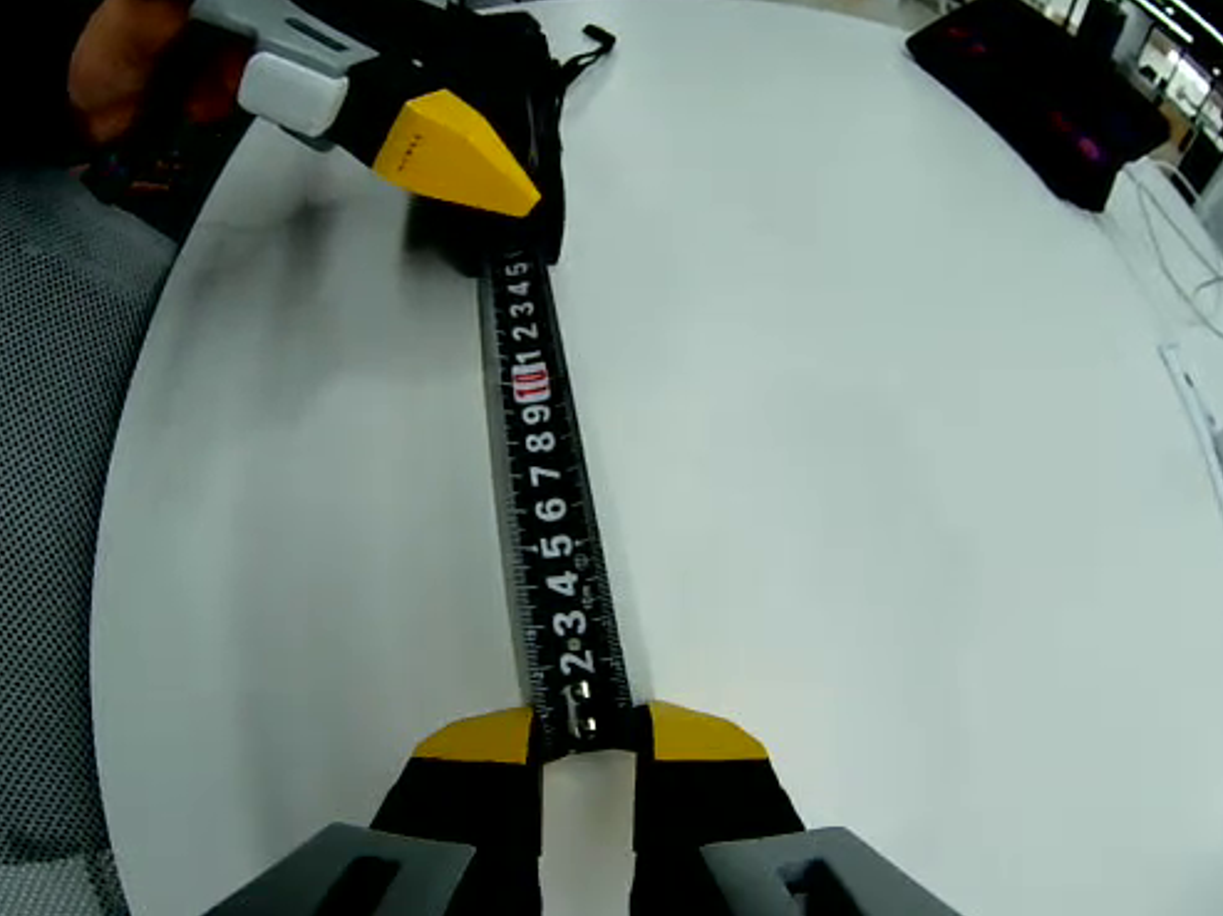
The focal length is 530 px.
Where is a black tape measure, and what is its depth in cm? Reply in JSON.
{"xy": [561, 597], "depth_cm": 11.7}
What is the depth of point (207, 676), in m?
0.127
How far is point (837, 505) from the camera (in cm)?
14.8
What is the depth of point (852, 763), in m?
0.115
